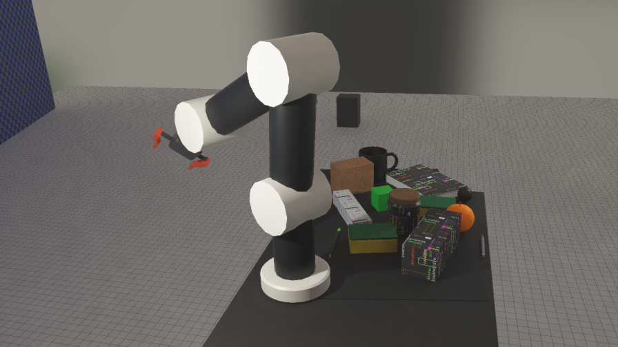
The depth at the ball @ (465,194) is 5 ft.
Seen from the camera, the book @ (424,181) lies at a depth of 5 ft.
Of the two, the box @ (350,208) and the spot at (301,237), the farther is the box @ (350,208).
The cube @ (380,197) sits 5 ft from the camera.
Straight-line distance, the book @ (424,181) to the box @ (350,208): 1 ft.
From the viewpoint of this photo, the spot at (327,272) is 4 ft away.
The distance from the camera to the spot at (331,244) is 4 ft.
